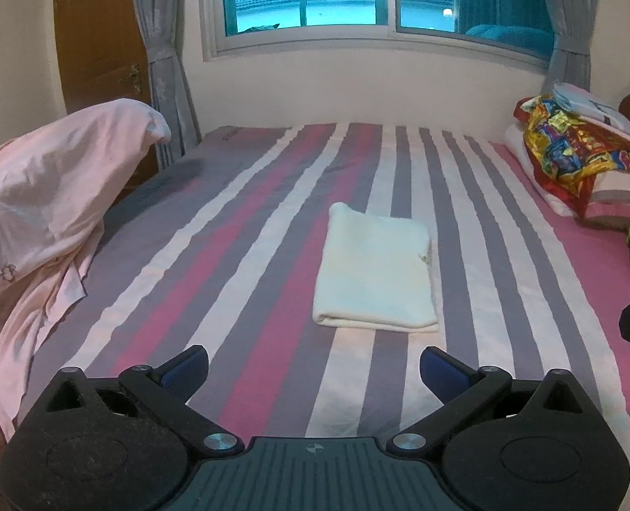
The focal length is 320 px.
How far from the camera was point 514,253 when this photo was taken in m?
0.56

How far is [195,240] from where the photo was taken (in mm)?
657

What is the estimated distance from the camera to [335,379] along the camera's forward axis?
0.37 metres

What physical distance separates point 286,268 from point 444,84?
1.14m

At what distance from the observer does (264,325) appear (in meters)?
0.45

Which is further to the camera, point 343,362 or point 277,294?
point 277,294

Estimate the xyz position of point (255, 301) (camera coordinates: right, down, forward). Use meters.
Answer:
(-0.094, 0.072, 0.496)

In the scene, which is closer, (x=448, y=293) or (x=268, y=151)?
(x=448, y=293)

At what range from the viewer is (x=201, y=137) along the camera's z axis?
1522 mm

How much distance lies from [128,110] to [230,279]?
549 mm

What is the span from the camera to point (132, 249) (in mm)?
634

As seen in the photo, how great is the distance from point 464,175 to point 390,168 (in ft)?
0.75

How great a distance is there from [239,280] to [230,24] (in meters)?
1.43

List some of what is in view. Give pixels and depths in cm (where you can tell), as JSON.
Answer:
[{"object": "pale pink blanket", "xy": [43, 198], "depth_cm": 48.9}, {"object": "window", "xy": [350, 4]}, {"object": "striped bed sheet", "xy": [246, 249], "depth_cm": 61.4}, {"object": "white cloth", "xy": [375, 270], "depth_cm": 49.8}]

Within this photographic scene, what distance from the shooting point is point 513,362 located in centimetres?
36.2

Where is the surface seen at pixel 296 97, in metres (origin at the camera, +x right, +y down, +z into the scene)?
(-0.084, -0.719, 1.342)

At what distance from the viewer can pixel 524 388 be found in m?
0.07

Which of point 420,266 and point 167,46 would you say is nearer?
point 420,266
